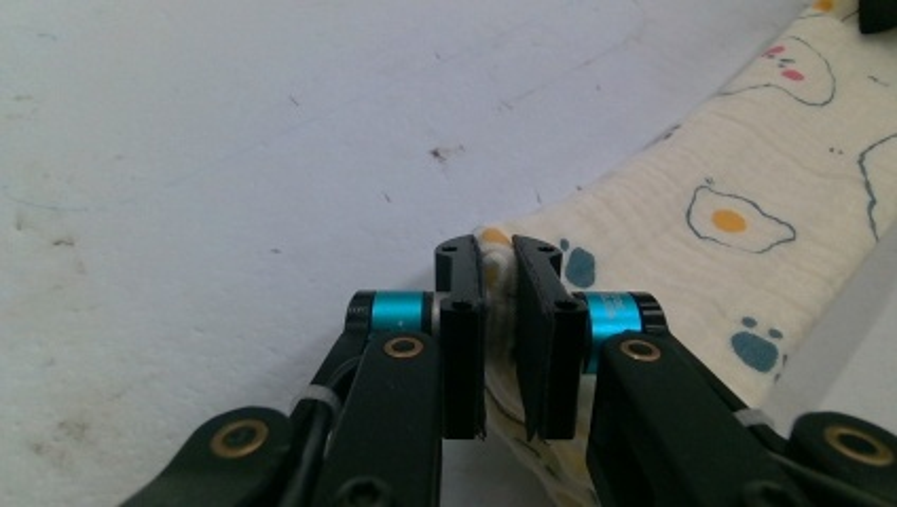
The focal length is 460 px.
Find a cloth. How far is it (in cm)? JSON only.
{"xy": [733, 224], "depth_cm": 16.5}
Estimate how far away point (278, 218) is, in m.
0.142
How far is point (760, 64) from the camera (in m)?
0.223
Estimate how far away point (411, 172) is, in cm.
15.9
